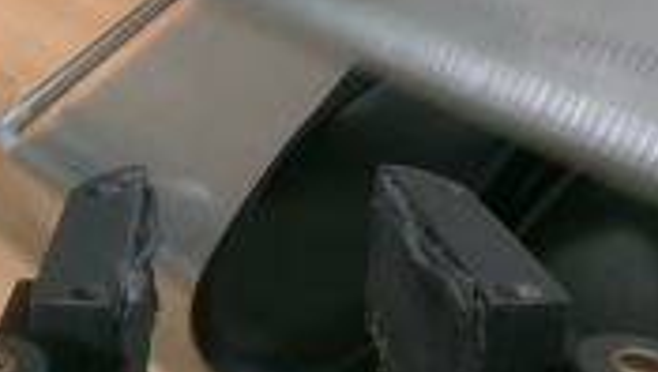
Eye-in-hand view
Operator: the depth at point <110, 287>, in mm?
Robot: 74 mm.
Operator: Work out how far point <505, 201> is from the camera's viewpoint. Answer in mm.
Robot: 325 mm.
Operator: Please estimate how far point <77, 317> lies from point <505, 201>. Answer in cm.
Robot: 26.9 cm.
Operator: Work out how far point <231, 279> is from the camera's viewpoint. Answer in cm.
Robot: 31.8 cm.
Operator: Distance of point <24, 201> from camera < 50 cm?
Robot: Yep.
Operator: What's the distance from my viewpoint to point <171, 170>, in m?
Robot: 0.400 m.
